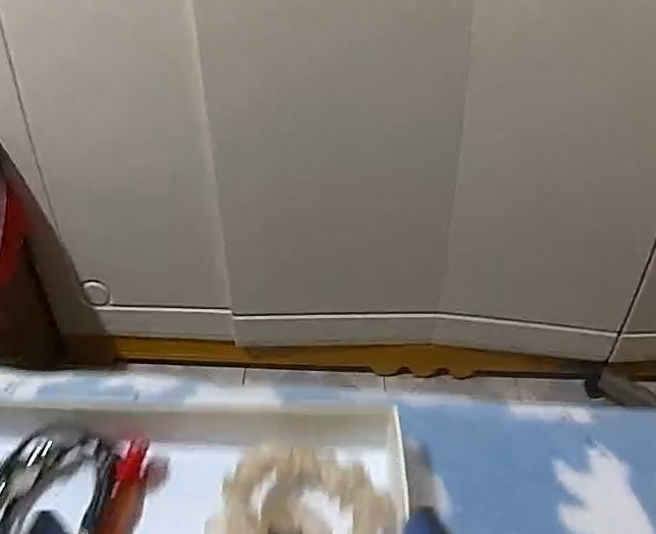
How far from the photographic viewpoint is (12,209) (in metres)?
0.96

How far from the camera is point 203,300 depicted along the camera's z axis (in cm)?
115.9

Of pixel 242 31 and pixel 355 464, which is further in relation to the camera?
pixel 242 31

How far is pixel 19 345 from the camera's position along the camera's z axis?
1.03 metres

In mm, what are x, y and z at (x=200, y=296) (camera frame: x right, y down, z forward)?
(-247, 57, 1156)

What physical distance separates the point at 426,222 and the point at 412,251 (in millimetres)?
68

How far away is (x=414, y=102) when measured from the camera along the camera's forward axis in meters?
0.90

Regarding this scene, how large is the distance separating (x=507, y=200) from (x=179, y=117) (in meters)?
0.56

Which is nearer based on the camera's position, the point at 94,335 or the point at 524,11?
the point at 524,11

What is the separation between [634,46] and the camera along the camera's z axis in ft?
2.65

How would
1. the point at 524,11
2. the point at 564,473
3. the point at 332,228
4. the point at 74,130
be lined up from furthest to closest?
1. the point at 332,228
2. the point at 74,130
3. the point at 524,11
4. the point at 564,473

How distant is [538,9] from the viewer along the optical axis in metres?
0.80

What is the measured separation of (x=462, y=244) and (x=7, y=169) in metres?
0.83

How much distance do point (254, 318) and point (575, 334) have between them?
0.66m

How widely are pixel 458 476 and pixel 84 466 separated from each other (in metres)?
0.18

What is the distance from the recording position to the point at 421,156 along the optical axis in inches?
37.86

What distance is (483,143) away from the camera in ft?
3.09

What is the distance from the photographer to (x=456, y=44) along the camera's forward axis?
33.14 inches

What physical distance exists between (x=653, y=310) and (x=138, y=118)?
103.9 centimetres

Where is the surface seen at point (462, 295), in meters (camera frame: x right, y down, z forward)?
(0.257, 0.050, 1.135)

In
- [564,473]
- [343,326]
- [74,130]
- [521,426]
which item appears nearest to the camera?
[564,473]

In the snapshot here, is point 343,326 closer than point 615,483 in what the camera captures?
No

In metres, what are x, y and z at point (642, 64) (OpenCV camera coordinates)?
(0.500, -0.328, 0.821)
